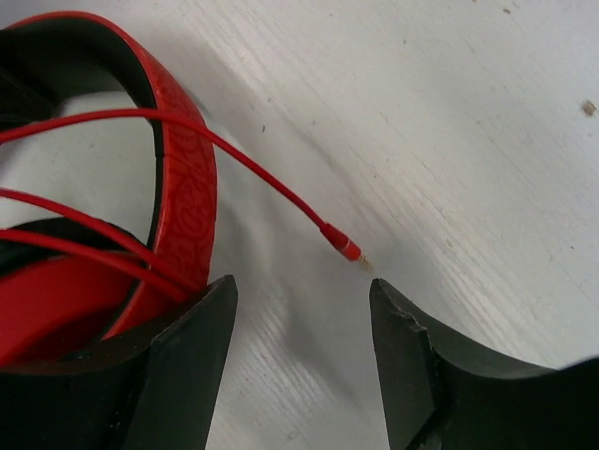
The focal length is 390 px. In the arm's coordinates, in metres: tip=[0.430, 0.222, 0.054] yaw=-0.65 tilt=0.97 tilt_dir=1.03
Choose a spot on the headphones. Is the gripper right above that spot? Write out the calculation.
Headphones: at (184, 189)
Where the gripper would land: (316, 285)
Gap right in the image ≈ -0.035 m
Gap up in the image ≈ 0.033 m
Image right, in the arm's axes = (cos(yaw), sin(yaw)) = (cos(-0.65), sin(-0.65)) = (0.796, -0.605)
Image up, in the arm's axes = (-sin(yaw), cos(yaw)) = (0.605, 0.796)
Move = gap right × image right + gap up × image up = -0.035 × (0.796, -0.605) + 0.033 × (0.605, 0.796) = (-0.008, 0.047) m
New position = tip + move = (0.430, 0.222) + (-0.008, 0.047) = (0.422, 0.269) m
Distance to move = √((-0.008)² + 0.047²) = 0.048 m
Lined up (within 0.02 m)? 0.048 ≥ 0.02, so no
